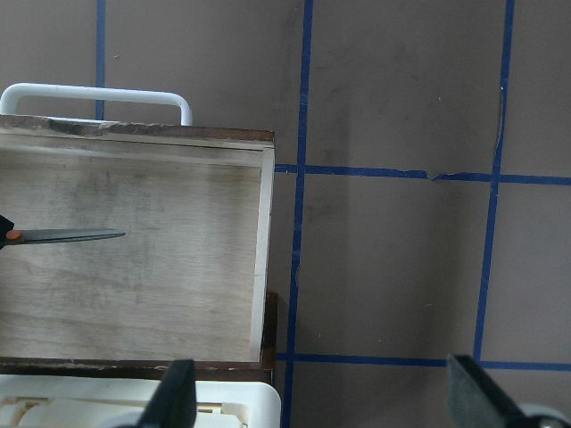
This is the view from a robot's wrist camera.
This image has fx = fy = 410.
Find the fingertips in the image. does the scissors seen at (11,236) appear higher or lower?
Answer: higher
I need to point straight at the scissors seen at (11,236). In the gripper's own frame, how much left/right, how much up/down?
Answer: left: 22.5 cm, up: 2.5 cm
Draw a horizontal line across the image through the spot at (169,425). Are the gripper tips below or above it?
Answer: above
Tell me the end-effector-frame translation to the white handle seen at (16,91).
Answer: left: 24.8 cm, up: 14.4 cm, forward: 20.9 cm
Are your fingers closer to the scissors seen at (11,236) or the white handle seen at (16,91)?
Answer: scissors
